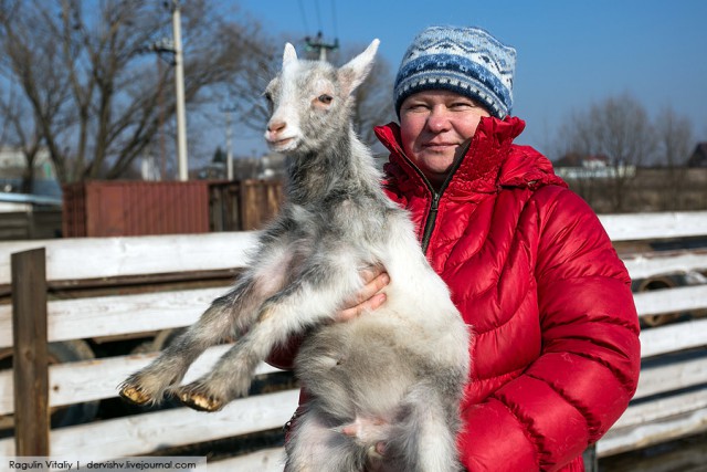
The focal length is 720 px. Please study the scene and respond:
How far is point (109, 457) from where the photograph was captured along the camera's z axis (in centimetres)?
433

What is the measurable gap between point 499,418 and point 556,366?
8.8 inches

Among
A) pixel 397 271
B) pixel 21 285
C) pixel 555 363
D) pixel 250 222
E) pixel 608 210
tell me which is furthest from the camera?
pixel 608 210

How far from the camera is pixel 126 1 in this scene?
111ft

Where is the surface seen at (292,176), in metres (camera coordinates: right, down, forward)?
(-0.23, -0.23, 2.77)

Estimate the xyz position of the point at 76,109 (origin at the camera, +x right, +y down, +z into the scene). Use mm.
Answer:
(-13534, -6159, 35344)

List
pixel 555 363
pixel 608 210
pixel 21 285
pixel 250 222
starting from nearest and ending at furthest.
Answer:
pixel 555 363, pixel 21 285, pixel 250 222, pixel 608 210

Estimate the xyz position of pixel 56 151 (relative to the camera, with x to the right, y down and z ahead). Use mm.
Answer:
(-14557, -4121, 35469)

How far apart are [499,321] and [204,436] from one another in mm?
2945

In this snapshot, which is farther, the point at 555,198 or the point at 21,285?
the point at 21,285

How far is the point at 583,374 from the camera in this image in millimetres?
2082

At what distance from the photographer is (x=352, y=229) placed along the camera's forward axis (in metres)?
2.56

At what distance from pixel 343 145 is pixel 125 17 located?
34.3m

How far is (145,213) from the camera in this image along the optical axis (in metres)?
19.3

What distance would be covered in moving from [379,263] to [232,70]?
31.4 m

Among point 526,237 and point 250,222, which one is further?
point 250,222

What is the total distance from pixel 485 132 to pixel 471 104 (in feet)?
0.69

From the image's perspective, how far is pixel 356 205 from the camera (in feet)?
8.60

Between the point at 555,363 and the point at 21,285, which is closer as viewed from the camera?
the point at 555,363

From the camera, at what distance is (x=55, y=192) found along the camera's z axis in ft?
127

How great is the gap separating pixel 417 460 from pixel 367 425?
22cm

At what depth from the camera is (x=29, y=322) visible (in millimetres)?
4051

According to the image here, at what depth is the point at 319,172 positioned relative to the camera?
271 centimetres
